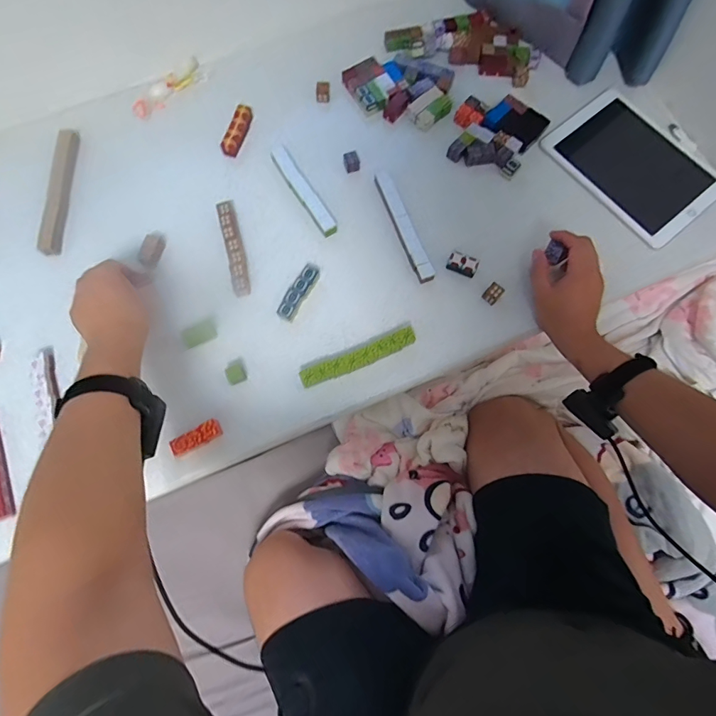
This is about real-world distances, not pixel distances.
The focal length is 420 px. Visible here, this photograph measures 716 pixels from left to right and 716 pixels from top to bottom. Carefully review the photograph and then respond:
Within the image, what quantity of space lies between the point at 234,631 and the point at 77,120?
882mm

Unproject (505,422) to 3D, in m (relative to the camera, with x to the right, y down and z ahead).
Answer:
(0.235, 0.103, 0.666)

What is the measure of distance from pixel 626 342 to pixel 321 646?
30.54 inches

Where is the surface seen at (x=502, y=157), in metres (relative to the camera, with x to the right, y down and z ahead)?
(0.220, -0.305, 0.636)

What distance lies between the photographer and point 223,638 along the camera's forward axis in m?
0.691

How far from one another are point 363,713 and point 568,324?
0.558m

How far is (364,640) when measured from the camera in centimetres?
58.3

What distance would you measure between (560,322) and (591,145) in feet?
1.674

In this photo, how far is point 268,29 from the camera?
684 millimetres

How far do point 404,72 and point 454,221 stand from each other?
0.283 m

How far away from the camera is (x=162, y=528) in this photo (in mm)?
694

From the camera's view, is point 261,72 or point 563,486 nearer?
point 563,486

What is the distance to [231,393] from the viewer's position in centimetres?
57.1

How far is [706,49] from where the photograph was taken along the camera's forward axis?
0.684m

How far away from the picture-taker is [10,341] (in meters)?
0.593

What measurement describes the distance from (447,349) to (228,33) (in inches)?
24.81

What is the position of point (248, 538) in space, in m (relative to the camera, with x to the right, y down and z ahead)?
(-0.194, 0.321, 0.742)

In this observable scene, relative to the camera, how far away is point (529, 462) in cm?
62.0

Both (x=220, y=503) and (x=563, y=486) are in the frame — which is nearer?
(x=563, y=486)

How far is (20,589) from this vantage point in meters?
0.258

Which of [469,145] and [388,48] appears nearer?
[469,145]

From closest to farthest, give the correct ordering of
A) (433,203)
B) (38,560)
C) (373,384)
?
(38,560) < (373,384) < (433,203)

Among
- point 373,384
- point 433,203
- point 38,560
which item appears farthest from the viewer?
point 433,203
